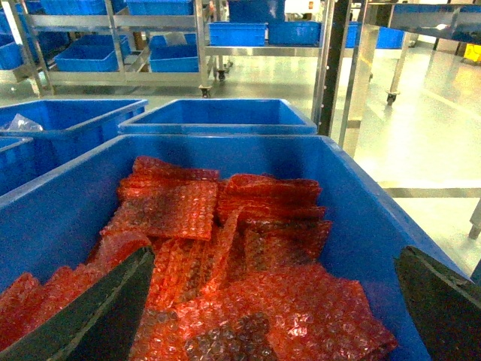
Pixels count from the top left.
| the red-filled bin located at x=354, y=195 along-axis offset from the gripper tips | 20 centimeters |
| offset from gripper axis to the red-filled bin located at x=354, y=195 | Right 10 centimeters and down 10 centimeters |
